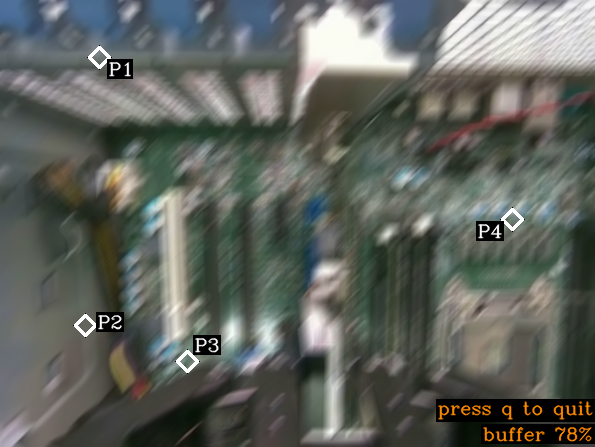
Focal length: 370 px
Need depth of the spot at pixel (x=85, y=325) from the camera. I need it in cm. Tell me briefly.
Maybe 19.1 centimeters.
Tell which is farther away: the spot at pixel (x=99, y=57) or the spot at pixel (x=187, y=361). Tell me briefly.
The spot at pixel (x=187, y=361), by depth.
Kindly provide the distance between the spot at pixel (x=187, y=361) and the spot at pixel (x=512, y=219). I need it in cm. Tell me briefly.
Straight line: 21.6 centimeters.
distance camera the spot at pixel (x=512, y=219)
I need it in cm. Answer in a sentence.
The depth is 22.0 centimeters.
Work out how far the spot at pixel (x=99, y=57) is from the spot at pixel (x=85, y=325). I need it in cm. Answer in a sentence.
My estimate is 14.4 centimeters.
